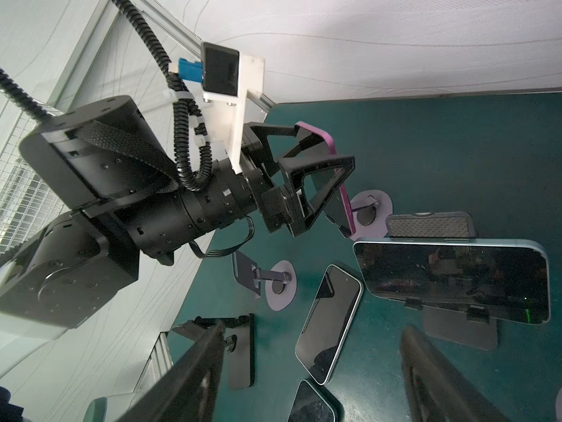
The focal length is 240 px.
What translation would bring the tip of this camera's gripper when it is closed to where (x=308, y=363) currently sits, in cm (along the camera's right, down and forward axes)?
(3.2, 16.8, 26.6)

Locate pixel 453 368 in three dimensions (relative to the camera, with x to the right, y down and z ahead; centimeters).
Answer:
(4.8, 4.1, 6.1)

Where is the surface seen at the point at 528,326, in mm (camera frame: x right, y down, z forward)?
(235, 104, 198)

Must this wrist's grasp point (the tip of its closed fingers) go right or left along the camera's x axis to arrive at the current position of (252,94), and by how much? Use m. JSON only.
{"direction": "left", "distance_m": 0.033}

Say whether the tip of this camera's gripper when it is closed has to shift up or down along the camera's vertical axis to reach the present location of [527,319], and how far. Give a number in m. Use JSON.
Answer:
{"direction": "down", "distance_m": 0.032}

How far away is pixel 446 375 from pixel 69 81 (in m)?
0.707

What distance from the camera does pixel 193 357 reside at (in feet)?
0.264

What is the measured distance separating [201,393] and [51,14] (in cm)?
69.7

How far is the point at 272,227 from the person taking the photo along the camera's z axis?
224mm

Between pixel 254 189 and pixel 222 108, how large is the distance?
68 millimetres

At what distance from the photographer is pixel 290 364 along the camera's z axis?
0.390 metres

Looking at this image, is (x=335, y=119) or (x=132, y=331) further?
(x=132, y=331)

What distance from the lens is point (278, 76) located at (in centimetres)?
57.1

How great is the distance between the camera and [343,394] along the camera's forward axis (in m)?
0.313

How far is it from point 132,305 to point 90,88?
0.512m

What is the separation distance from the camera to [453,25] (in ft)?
0.782

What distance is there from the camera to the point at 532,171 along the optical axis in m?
0.225

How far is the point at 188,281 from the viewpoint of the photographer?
779mm

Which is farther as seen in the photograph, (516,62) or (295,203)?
(516,62)

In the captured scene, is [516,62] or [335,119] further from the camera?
[335,119]

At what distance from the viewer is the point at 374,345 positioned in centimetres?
30.1

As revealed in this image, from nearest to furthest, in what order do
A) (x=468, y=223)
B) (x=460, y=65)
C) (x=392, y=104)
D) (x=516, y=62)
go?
(x=468, y=223) < (x=516, y=62) < (x=460, y=65) < (x=392, y=104)

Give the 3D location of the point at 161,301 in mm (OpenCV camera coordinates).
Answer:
(-342, 247, 753)

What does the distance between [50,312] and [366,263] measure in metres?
0.261

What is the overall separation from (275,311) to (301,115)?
0.436 metres

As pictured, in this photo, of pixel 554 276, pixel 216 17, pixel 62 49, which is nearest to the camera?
pixel 554 276

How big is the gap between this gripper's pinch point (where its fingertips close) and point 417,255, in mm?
148
